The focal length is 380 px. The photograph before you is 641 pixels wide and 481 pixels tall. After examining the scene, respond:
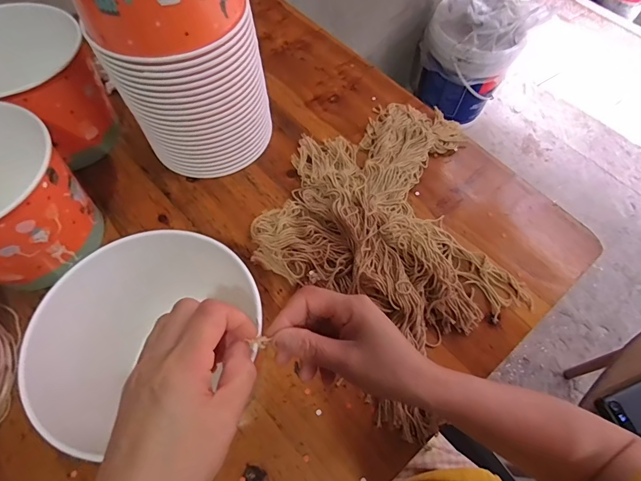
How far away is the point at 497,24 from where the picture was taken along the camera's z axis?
3.577 ft

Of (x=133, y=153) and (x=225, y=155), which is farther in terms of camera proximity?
(x=133, y=153)

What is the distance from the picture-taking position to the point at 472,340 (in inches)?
15.85

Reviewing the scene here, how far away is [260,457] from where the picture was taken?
36.3 centimetres

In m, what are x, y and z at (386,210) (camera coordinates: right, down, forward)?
(0.082, -0.036, 0.455)

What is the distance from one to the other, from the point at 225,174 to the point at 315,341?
0.318 metres

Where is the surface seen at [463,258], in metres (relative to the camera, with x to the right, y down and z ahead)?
(0.170, 0.021, 0.441)

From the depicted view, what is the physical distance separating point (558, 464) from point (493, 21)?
1.184 metres

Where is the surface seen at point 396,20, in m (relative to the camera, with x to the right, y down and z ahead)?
(0.242, -0.696, 1.191)

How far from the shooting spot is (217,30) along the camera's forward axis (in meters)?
0.373

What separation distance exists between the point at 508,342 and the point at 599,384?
0.403 m

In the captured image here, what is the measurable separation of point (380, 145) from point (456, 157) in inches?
4.47

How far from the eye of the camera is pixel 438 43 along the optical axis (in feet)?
3.918

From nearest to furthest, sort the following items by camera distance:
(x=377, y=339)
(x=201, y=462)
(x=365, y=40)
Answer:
(x=201, y=462) → (x=377, y=339) → (x=365, y=40)

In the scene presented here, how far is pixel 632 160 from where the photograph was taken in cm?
133.9

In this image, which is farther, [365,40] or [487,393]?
[365,40]

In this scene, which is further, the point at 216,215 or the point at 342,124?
the point at 342,124

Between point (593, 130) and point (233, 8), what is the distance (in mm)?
1567

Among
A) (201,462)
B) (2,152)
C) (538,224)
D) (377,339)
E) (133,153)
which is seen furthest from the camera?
(133,153)

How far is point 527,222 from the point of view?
1.537ft

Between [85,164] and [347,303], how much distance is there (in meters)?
0.438

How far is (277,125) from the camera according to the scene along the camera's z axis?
1.826ft

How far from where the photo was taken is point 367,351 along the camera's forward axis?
10.63 inches
